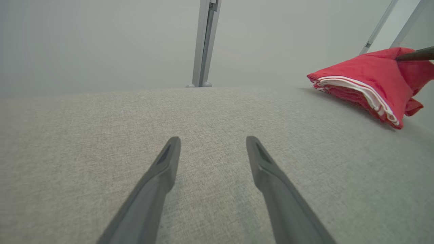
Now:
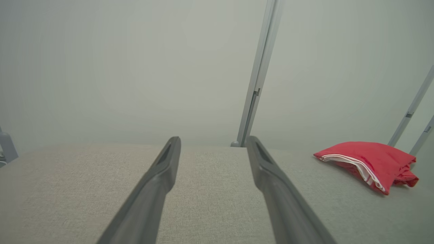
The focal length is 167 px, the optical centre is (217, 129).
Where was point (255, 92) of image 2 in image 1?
[211, 4]
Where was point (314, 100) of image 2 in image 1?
[285, 20]
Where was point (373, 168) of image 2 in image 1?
[385, 94]
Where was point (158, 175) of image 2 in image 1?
on the gripper
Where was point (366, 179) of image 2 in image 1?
[377, 110]
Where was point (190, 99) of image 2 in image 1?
[103, 15]
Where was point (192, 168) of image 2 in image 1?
[97, 137]
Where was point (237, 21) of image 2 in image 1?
out of view
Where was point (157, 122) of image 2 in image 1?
[52, 62]
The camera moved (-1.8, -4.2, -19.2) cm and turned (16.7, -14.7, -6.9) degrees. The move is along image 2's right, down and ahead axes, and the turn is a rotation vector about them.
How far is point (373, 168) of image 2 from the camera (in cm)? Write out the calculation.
Match in image 1: (385, 94)
Lens distortion: too large to triangulate
Depth by eye ≈ 39.2 cm
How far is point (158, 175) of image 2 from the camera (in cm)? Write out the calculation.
Match in image 1: it moves with the camera, so can't triangulate
Depth by eye ≈ 7.5 cm
